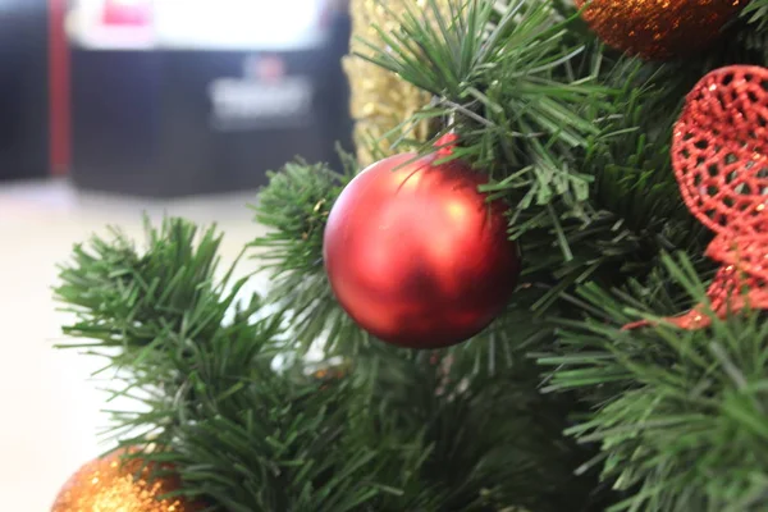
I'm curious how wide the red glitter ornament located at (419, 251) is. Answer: Just about 6 centimeters.
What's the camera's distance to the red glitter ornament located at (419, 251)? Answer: 42 centimeters or so.
